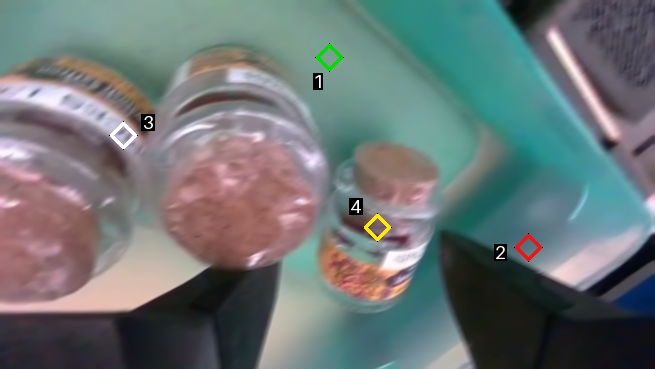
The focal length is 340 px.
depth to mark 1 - 11 centimeters
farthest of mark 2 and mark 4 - mark 2
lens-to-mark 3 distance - 7 centimeters
